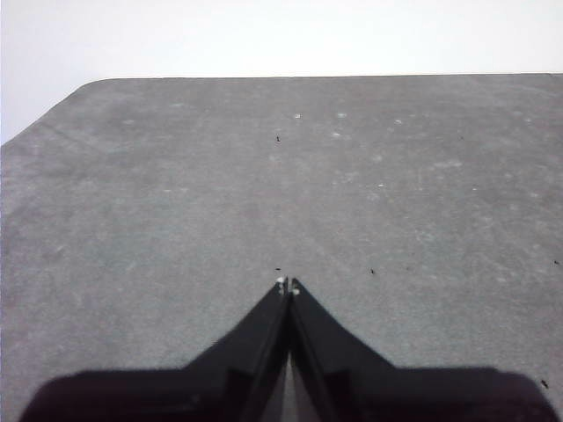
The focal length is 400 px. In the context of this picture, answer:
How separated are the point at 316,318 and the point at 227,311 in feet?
0.606

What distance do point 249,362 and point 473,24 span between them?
0.801m

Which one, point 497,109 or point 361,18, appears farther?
point 361,18

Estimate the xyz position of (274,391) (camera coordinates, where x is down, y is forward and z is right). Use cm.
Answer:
(4.7, 10.4, -0.3)

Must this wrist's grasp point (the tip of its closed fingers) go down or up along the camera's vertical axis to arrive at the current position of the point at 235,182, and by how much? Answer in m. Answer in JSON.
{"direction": "up", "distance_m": 0.058}

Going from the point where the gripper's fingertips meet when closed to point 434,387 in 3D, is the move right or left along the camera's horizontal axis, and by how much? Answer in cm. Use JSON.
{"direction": "right", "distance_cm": 2.0}

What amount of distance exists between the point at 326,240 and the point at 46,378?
21.6 cm

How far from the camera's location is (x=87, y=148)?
494 millimetres

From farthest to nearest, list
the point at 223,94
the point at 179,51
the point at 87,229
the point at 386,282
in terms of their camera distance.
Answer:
1. the point at 179,51
2. the point at 223,94
3. the point at 87,229
4. the point at 386,282

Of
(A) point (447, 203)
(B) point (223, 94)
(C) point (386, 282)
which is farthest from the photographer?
(B) point (223, 94)

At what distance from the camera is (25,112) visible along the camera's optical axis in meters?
0.756

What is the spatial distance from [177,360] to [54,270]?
138 mm

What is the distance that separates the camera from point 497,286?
29.4cm

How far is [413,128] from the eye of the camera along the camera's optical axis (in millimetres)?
539

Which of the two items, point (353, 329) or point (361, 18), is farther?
point (361, 18)

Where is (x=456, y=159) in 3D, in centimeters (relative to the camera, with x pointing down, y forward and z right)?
(-6.0, 46.3, 19.4)

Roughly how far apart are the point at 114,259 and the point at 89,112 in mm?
373

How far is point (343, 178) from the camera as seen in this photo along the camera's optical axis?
0.428 m

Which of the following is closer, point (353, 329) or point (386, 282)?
point (353, 329)

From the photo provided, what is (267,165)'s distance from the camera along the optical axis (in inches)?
17.85

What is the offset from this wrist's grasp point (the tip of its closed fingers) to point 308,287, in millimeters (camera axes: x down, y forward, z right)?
(29, 159, 15)

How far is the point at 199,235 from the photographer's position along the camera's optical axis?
345 mm

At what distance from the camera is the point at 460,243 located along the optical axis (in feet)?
1.099

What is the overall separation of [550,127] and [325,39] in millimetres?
392

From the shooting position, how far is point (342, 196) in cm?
39.7

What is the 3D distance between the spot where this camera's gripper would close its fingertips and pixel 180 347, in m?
0.148

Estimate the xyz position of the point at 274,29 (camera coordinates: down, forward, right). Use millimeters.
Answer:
(-324, 711, -25)
